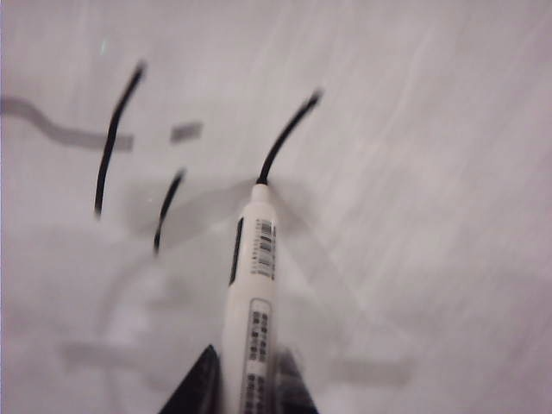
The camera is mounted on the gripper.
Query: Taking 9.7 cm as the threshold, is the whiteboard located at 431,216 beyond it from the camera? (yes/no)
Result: Yes.
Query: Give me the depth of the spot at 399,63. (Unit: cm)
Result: 13.4 cm.
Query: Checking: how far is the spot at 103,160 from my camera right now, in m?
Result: 0.159 m.
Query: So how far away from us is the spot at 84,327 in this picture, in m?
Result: 0.203 m.
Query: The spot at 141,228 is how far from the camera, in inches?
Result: 6.8 in.
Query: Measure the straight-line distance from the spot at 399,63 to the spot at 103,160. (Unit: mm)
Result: 119 mm.
